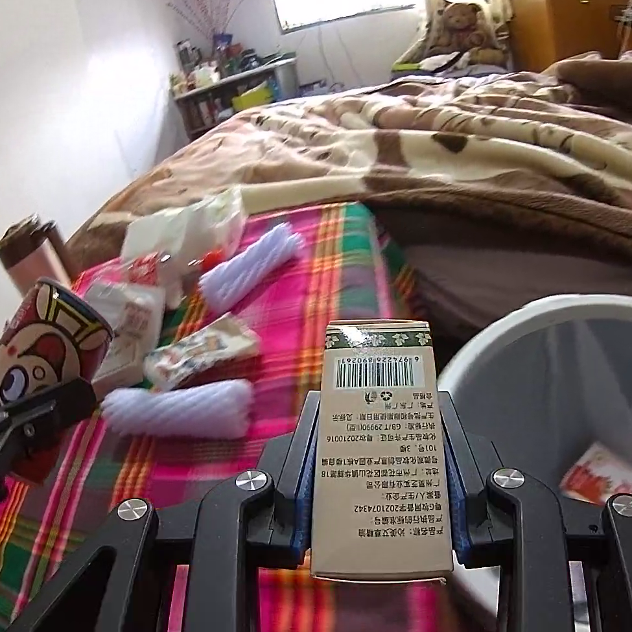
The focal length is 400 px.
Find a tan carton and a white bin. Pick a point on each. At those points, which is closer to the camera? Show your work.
Tan carton: pixel (380, 446), depth ≈ 8.7 cm
White bin: pixel (609, 309), depth ≈ 26.1 cm
Depths: 8.7 < 26.1
Answer: tan carton
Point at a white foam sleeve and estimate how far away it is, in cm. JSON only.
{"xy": [181, 408], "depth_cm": 22.2}
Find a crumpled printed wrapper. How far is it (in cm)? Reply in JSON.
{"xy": [201, 354], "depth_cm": 25.7}
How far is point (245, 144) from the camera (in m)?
1.104
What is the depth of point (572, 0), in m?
1.294
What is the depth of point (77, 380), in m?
0.131
